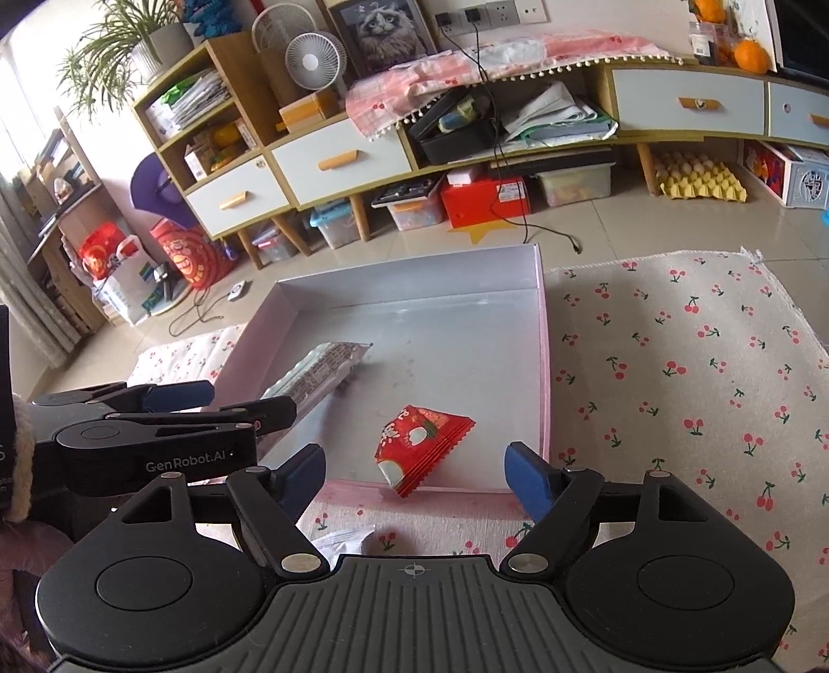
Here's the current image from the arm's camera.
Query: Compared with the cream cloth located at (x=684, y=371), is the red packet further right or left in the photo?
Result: left
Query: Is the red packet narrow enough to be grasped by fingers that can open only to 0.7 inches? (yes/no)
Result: no
